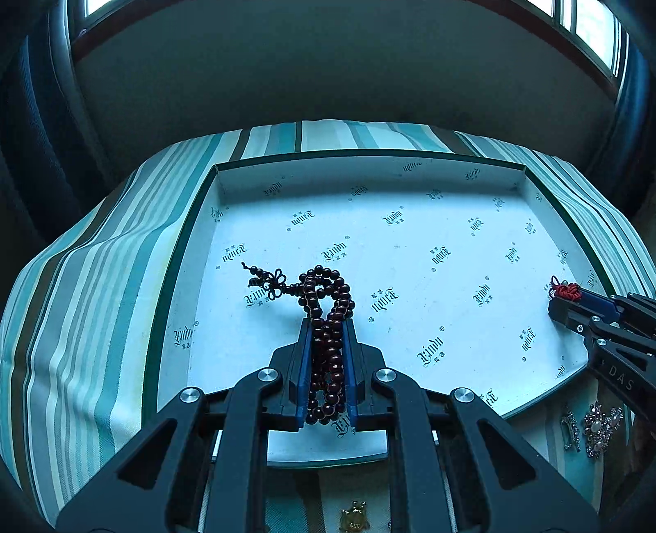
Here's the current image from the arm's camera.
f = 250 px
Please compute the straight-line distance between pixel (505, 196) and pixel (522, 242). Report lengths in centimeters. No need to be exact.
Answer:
around 7 centimeters
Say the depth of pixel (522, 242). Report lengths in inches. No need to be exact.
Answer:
around 7 inches
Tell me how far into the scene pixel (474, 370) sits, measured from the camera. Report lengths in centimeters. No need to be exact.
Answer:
around 12 centimeters
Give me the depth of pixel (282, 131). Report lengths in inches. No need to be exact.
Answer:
around 13 inches
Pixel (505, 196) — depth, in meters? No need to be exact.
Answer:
around 0.22 meters
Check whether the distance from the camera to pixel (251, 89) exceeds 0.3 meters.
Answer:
yes
